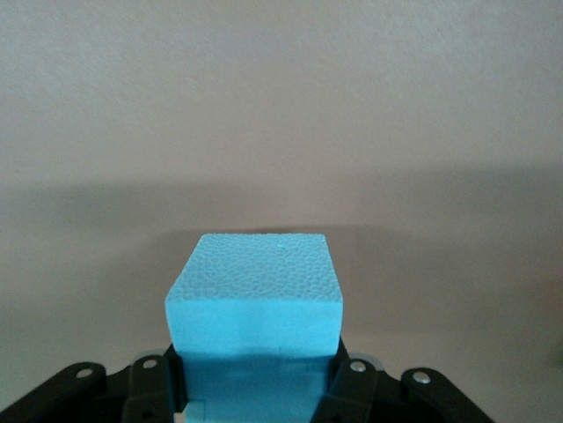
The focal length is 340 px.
Please report the distance between the lens and the point at x=339, y=305. Give it in inches. about 4.4 inches
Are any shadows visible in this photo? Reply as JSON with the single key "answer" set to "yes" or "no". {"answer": "yes"}
Estimate the real-world distance between the point at x=375, y=377 and the point at x=200, y=67. Give it in inches. about 6.7 inches
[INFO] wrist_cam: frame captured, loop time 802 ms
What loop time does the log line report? The log line reports a loop time of 802 ms.
Does the camera see the light blue block located at x=253, y=303 at a greater distance than the point at x=94, y=224? Answer yes or no. no
Judging from the image, how far is the point at x=18, y=363 from the light blue block located at x=253, y=303? Give it in inches. about 9.5 inches
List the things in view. Blue block, black gripper jaws, plain greyish surface
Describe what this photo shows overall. A light blue block with a textured top sits between the two black jaws of a gripper at the bottom of the view. Behind it is a plain greyish surface with soft shadows across it.
